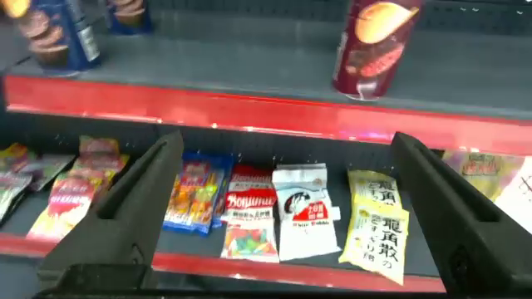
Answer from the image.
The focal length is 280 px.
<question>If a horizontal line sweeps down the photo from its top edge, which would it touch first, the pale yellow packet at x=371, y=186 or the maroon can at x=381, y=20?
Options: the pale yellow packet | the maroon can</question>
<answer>the maroon can</answer>
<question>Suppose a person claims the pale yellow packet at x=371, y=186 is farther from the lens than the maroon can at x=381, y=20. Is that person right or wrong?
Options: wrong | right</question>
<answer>right</answer>
